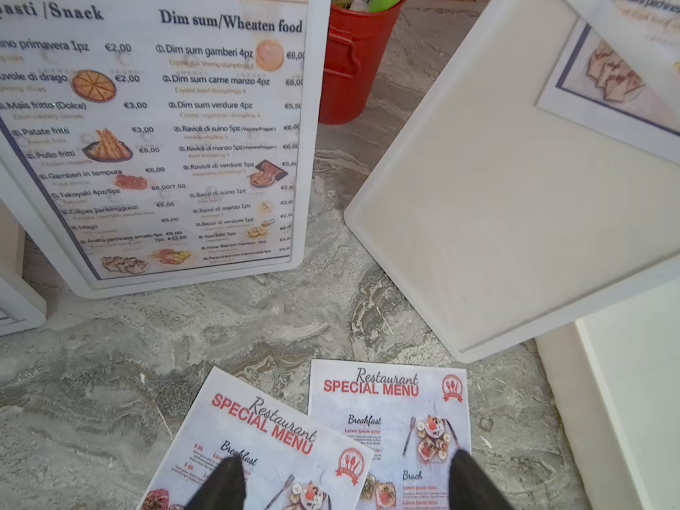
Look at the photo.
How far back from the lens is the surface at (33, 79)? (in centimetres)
about 15.2cm
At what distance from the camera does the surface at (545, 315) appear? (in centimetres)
about 23.6cm
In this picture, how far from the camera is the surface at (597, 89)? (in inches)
about 6.6in
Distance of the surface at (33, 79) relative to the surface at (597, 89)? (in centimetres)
about 24.8cm
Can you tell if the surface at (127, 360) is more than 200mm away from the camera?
yes
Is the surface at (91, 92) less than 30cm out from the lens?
yes
